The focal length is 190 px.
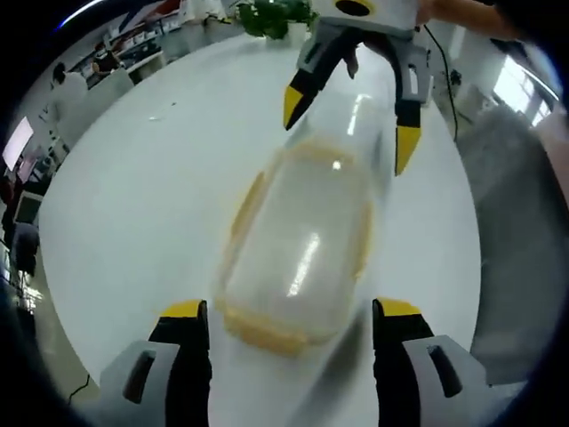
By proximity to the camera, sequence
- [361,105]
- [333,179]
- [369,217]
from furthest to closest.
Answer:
1. [361,105]
2. [333,179]
3. [369,217]

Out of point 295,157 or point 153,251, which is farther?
point 295,157

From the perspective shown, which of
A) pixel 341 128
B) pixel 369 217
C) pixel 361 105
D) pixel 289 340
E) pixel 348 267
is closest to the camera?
pixel 289 340

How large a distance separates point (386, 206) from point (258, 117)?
8.44 inches

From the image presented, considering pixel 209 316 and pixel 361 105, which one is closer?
pixel 209 316

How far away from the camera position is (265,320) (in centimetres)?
13.2

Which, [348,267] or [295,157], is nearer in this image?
[348,267]

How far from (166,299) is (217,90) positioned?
38.9 cm

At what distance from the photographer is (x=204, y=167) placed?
0.207 m

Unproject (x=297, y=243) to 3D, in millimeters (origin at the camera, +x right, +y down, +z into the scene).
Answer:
(6, 26, 164)

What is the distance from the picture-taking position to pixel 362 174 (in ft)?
0.660

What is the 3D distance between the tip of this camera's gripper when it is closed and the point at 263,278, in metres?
0.032

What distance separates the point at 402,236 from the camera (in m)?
0.166

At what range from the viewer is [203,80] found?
363 millimetres

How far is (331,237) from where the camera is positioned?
6.52 inches

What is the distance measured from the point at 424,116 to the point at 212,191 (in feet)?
1.398

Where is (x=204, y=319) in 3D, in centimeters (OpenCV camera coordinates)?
(-4.7, 5.8, 8.3)

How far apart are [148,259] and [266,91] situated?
13.08 inches

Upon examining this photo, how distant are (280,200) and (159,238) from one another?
13.6cm

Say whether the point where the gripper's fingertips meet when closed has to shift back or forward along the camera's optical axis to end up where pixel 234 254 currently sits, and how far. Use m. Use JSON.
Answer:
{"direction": "forward", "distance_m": 0.034}

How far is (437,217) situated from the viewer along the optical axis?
6.90 inches

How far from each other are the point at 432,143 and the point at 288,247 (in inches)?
11.85

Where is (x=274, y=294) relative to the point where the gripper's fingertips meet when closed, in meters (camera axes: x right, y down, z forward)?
(-0.010, 0.015, 0.019)

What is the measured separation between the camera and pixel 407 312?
7.6cm

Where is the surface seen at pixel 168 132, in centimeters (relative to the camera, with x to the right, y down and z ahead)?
(-20.8, -14.0, 25.3)

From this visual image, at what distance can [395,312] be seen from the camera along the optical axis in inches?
3.17

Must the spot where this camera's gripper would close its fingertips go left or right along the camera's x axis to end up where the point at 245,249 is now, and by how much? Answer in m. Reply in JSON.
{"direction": "left", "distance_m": 0.036}
